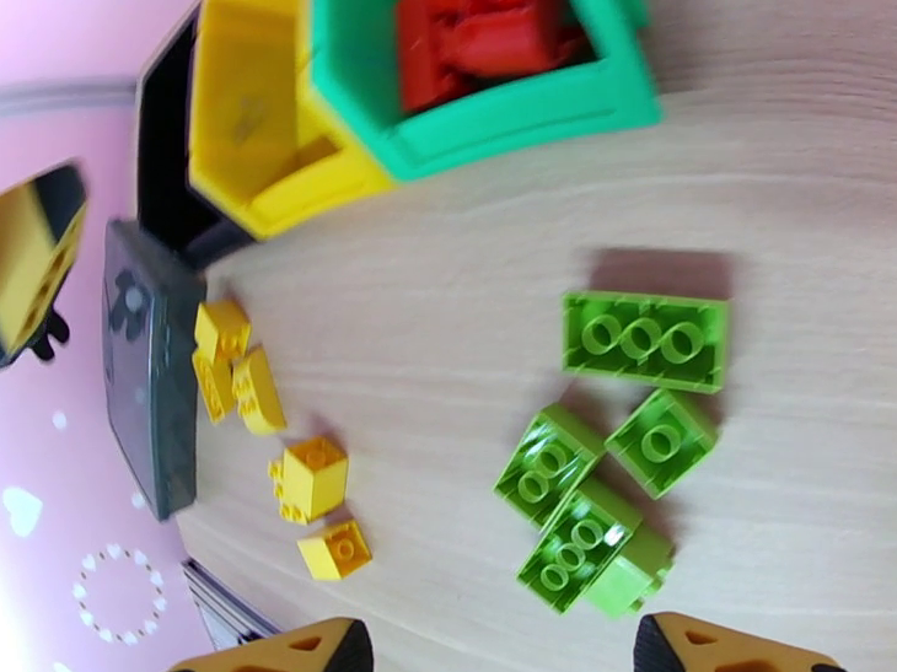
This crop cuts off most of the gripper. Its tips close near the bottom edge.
Prompt: Robot, how far forward along the gripper's pointing direction is the yellow plastic bin at (275, 161) from your fingertips (centimeters)?
Response: 25.4 centimeters

Prompt: Gripper-frame vertical error to the yellow plastic bin at (275, 161) (centimeters)?
Response: 8.2 centimeters up

Prompt: Is the yellow plastic bin at (275, 161) left or right of the robot hand?
Response: left

